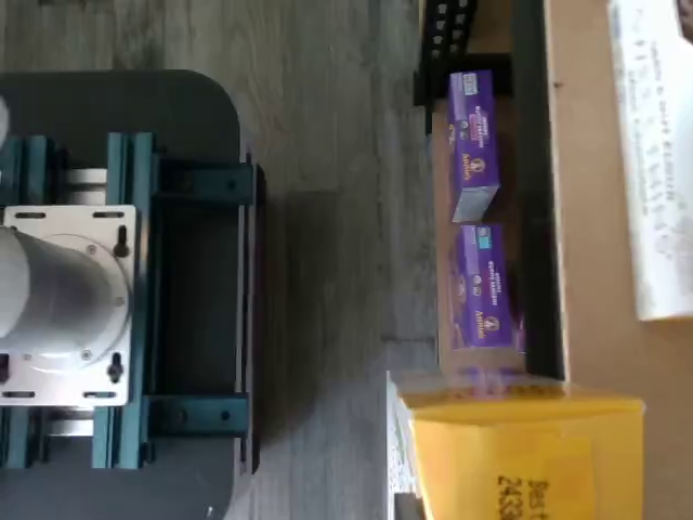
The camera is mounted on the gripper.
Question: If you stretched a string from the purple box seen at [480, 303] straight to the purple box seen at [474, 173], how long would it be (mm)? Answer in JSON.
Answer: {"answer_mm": 151}

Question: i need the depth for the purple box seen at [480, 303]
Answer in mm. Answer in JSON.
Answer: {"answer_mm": 731}

